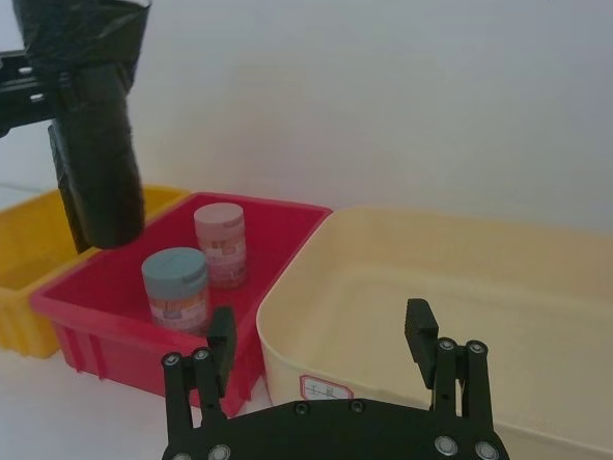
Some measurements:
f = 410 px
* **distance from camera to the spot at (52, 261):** 18.6 inches.
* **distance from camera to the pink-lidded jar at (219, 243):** 15.6 inches.
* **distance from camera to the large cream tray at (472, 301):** 16.0 inches.
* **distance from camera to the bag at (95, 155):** 9.2 inches.
